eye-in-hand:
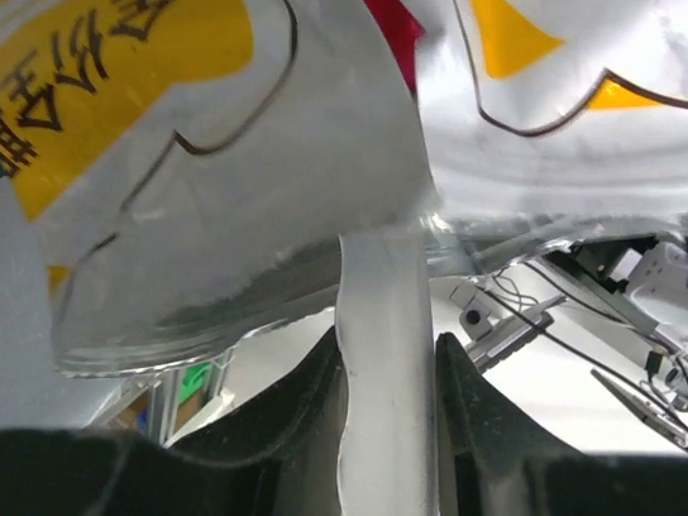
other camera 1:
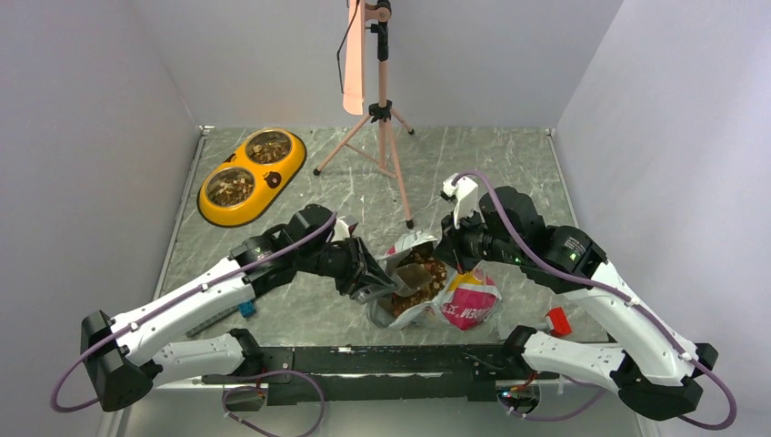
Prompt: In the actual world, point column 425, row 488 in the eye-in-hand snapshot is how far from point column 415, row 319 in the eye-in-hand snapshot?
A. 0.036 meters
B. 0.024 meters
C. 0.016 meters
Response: A. 0.036 meters

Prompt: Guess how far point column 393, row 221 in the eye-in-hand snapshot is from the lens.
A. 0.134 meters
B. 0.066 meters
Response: A. 0.134 meters

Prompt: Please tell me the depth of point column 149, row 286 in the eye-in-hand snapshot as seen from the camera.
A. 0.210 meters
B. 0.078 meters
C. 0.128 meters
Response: C. 0.128 meters

